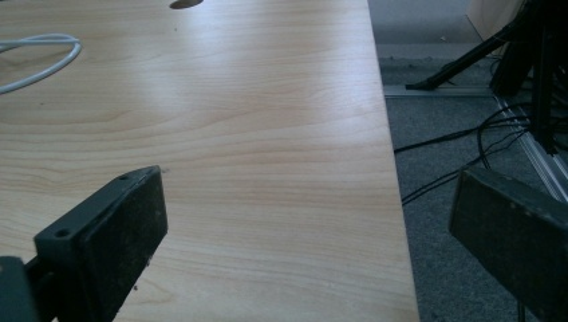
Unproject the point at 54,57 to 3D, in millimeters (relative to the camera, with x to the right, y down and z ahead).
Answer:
(-259, -117, 327)

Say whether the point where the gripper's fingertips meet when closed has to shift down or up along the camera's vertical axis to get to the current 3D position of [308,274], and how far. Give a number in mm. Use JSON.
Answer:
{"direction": "down", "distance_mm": 44}

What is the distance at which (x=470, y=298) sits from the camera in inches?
29.39

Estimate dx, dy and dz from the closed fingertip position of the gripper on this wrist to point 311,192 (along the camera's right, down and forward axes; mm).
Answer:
(7, 11, 48)

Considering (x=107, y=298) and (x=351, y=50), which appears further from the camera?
(x=351, y=50)

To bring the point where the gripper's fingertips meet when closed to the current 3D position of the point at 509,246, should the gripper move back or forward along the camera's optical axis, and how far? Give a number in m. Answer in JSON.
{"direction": "back", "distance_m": 0.041}

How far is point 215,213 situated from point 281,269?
0.158 feet

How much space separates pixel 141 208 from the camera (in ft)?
0.255

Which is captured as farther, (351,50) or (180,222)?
(351,50)

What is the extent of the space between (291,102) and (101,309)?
0.591 feet

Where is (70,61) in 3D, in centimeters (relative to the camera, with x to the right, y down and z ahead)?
(-23.0, -10.8, 31.2)

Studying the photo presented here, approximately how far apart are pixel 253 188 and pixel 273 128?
0.171 ft

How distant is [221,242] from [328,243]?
0.053 metres

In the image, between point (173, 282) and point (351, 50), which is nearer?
point (173, 282)

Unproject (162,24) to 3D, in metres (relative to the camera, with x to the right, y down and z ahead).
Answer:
(-0.150, -0.169, 0.360)

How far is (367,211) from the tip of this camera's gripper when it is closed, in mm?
53

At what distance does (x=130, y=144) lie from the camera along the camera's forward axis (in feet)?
0.671

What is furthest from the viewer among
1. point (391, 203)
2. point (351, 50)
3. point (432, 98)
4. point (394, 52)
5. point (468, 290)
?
point (394, 52)

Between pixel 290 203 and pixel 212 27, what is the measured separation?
268 mm

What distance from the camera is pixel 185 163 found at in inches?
7.31

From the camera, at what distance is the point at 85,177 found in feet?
0.610

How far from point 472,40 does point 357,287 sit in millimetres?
1938

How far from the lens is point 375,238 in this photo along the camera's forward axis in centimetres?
13.8

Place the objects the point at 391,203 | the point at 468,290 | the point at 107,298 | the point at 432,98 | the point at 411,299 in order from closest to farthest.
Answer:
the point at 107,298 < the point at 411,299 < the point at 391,203 < the point at 468,290 < the point at 432,98

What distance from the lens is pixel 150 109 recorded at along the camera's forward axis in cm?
23.2

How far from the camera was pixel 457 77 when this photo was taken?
4.525ft

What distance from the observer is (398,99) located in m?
1.321
